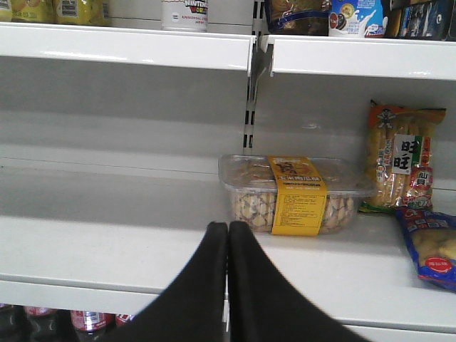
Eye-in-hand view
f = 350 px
the yellow label located at (x=301, y=187) distance from fingertips:
405 mm
